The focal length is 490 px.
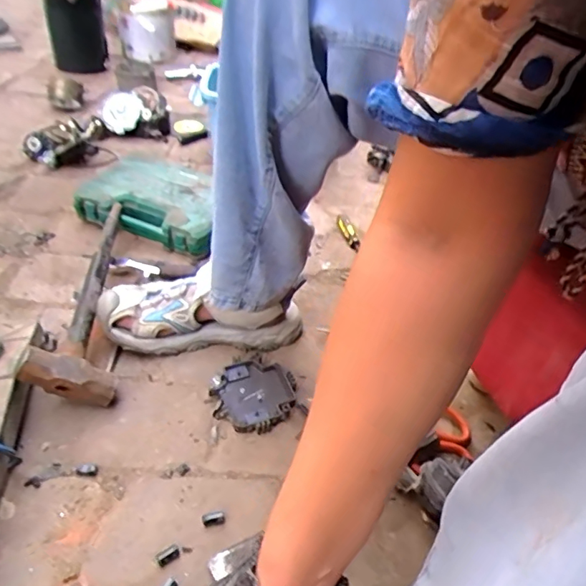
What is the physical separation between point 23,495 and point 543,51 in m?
0.551

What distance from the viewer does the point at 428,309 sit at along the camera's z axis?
253 millimetres

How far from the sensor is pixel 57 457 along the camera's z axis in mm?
518

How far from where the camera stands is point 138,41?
1.355 meters

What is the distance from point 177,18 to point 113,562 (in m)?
1.526

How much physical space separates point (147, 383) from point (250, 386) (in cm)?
12.8

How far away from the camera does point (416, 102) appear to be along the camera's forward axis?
0.220m

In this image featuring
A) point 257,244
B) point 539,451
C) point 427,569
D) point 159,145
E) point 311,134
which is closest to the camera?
point 539,451

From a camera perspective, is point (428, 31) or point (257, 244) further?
point (257, 244)

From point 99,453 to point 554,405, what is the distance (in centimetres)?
48.2

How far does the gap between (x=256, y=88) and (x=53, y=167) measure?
31.22 inches

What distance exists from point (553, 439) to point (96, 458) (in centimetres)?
47.4

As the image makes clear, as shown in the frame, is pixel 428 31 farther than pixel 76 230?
No

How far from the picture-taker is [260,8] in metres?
0.362

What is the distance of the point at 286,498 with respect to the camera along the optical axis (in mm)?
288

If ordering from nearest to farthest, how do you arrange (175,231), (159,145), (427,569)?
(427,569) → (175,231) → (159,145)

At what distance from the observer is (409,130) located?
0.747 ft

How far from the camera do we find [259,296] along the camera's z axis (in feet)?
1.846

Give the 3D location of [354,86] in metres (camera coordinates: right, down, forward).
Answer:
(0.048, -0.160, 0.379)

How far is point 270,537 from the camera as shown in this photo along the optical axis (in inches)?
11.23

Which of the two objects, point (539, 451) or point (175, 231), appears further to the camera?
point (175, 231)

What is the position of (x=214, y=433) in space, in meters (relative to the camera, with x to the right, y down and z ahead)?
(-0.090, 0.161, 0.563)

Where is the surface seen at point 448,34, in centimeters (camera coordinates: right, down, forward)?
(6.3, -10.5, 19.9)
